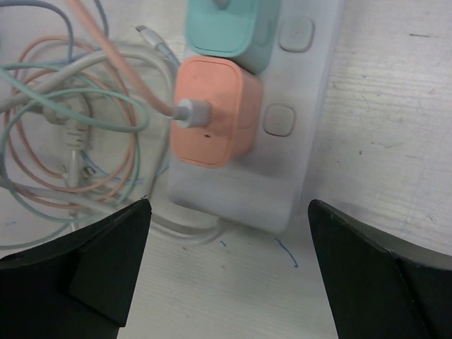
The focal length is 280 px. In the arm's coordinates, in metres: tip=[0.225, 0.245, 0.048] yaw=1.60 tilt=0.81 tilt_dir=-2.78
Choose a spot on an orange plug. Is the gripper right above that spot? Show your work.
Orange plug: at (212, 113)
Where the gripper would land: (235, 203)
Error right in the image ≈ 0.004 m
Error up in the image ≈ 0.047 m
Image right, in the arm's axes = (cos(yaw), sin(yaw)) = (cos(1.60), sin(1.60)) = (-0.029, 1.000)
Image up, in the arm's axes = (-sin(yaw), cos(yaw)) = (-1.000, -0.029)
Move = error right × image right + error up × image up = 0.004 × (-0.029, 1.000) + 0.047 × (-1.000, -0.029) = (-0.047, 0.003) m
Target = tip + move = (0.225, 0.245) + (-0.047, 0.003) = (0.178, 0.248) m
Length of the move = √((-0.047)² + 0.003²) = 0.047 m
Lined up (within 0.02 m)? 0.047 ≥ 0.02, so no
